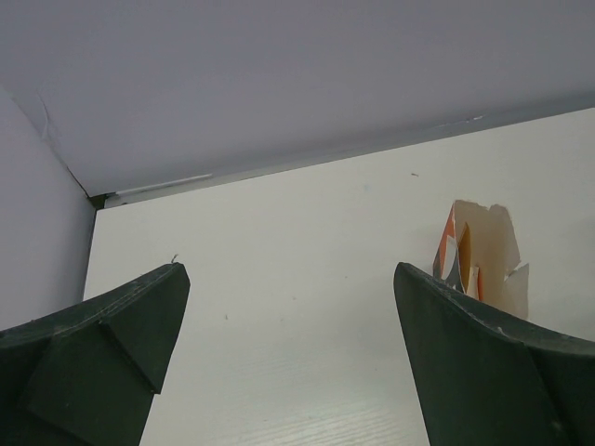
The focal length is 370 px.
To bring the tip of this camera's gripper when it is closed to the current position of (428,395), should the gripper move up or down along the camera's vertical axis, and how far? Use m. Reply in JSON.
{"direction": "down", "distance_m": 0.034}

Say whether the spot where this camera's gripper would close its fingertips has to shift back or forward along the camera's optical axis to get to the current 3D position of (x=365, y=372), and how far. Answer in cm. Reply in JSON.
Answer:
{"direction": "forward", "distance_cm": 26.7}

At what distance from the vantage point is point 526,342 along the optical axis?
68 millimetres

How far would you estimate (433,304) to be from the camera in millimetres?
103

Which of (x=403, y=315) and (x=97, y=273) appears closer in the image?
(x=403, y=315)

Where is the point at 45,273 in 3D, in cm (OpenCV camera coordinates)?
(-34.3, 6.3, 48.1)

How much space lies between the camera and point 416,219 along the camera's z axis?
545 millimetres

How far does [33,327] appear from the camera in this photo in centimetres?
7.7

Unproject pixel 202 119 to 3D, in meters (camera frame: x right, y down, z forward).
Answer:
(-0.154, -0.166, 0.562)

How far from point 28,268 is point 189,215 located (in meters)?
0.22

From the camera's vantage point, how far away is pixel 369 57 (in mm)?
540

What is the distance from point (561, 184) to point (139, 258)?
0.66 m

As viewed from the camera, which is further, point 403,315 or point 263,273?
point 263,273

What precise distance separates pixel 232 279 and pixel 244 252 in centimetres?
4.6

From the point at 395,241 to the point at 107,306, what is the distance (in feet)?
1.54

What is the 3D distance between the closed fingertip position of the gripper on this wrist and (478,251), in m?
0.29

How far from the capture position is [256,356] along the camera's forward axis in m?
0.44

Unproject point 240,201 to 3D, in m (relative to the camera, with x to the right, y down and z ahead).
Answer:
(-0.100, -0.041, 0.595)

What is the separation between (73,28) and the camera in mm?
430

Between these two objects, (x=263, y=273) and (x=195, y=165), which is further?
(x=195, y=165)

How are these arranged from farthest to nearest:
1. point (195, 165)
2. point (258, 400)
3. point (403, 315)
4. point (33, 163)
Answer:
point (195, 165)
point (33, 163)
point (258, 400)
point (403, 315)

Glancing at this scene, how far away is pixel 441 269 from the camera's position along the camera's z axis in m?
0.43

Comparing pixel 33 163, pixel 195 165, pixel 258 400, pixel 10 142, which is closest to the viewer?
pixel 258 400

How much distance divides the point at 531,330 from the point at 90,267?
58.3 centimetres

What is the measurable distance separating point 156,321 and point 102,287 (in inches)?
18.22

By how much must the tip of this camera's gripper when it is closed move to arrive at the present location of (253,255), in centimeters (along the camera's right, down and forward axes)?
(-6.5, 2.5, 37.8)

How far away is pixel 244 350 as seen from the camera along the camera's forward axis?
44.3 cm
